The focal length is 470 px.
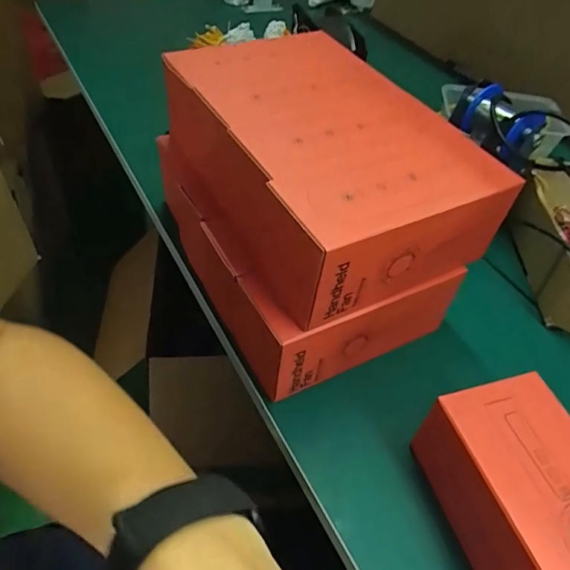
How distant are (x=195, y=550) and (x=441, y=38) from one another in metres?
1.209

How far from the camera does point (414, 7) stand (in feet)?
3.487

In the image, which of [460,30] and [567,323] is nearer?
[567,323]

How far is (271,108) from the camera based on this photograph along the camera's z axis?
1.316 ft

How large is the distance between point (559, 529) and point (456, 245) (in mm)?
196

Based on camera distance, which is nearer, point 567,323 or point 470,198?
point 470,198

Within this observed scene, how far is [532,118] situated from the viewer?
495 mm

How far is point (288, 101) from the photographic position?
0.402 m

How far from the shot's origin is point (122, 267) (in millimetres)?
1082

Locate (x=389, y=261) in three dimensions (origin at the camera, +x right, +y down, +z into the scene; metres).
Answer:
(0.073, -0.016, 0.333)

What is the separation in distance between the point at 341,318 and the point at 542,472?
0.528 feet

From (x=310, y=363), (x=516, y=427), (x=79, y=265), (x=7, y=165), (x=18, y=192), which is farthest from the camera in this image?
(x=79, y=265)

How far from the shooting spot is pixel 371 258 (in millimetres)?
317

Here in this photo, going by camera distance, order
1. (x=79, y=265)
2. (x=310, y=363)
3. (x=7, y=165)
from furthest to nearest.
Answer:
(x=79, y=265)
(x=7, y=165)
(x=310, y=363)

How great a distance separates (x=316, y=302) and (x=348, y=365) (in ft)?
0.383

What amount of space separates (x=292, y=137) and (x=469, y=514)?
295 millimetres

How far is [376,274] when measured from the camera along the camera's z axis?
0.337 metres

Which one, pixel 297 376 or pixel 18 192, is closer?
pixel 297 376

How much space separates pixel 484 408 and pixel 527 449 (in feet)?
0.113

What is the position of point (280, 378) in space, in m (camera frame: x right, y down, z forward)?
(-0.003, 0.073, 0.369)

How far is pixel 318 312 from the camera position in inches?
13.15

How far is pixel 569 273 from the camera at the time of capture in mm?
432

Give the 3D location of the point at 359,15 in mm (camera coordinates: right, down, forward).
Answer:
(174, -627, 1102)
